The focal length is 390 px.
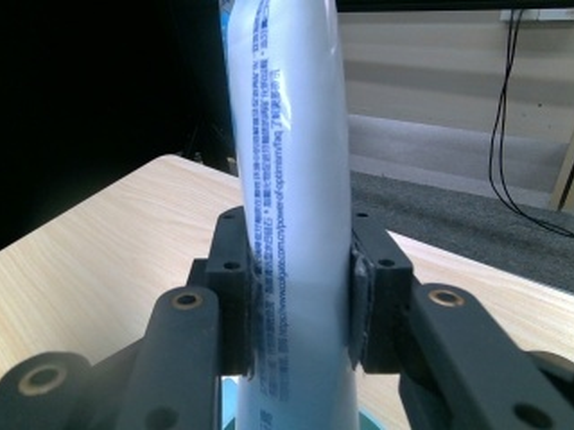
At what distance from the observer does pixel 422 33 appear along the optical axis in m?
1.261

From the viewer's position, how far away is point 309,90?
0.264ft

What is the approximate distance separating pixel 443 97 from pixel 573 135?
0.382 meters

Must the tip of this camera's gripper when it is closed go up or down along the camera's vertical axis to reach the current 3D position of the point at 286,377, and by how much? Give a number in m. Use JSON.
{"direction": "down", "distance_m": 0.029}

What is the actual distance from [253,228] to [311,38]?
0.041m

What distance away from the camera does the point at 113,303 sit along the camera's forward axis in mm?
378

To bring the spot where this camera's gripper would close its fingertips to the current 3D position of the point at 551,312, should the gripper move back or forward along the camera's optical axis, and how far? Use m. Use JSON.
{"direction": "forward", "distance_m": 0.199}

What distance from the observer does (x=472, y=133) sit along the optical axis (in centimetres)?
142.7

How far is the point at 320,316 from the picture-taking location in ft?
0.277

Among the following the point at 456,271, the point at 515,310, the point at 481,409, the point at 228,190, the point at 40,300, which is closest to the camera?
the point at 481,409

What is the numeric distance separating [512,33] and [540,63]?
11.9 centimetres

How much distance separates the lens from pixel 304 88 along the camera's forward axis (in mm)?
80

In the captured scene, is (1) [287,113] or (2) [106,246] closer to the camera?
(1) [287,113]

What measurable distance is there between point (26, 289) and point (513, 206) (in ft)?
4.889

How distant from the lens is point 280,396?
85mm

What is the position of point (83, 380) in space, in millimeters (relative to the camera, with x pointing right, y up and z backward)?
(-30, -24, -55)

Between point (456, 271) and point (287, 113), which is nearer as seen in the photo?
point (287, 113)

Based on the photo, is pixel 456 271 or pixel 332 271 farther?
pixel 456 271

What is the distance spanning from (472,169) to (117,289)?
1.429 metres

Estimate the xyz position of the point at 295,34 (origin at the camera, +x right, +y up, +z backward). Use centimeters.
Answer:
(0.1, 3.6, -7.8)

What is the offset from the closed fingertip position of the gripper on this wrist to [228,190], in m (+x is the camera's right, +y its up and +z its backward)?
(-0.078, 0.038, -0.397)

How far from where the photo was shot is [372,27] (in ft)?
4.390

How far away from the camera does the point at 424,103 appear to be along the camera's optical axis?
140.3 cm

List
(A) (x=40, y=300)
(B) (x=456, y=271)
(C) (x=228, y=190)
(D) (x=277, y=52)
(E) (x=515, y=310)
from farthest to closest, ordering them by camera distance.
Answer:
1. (C) (x=228, y=190)
2. (A) (x=40, y=300)
3. (B) (x=456, y=271)
4. (E) (x=515, y=310)
5. (D) (x=277, y=52)

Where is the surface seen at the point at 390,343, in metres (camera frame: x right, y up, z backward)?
(0.021, -0.026, -0.082)

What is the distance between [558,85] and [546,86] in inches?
1.12

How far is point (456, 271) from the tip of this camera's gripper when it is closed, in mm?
287
